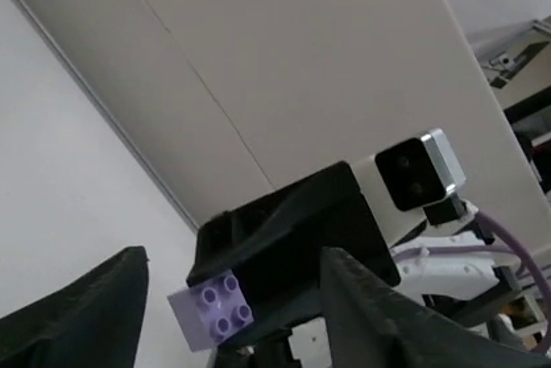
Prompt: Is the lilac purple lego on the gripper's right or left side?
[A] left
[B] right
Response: A

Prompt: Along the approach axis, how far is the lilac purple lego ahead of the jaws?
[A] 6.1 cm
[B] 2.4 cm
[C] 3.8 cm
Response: C

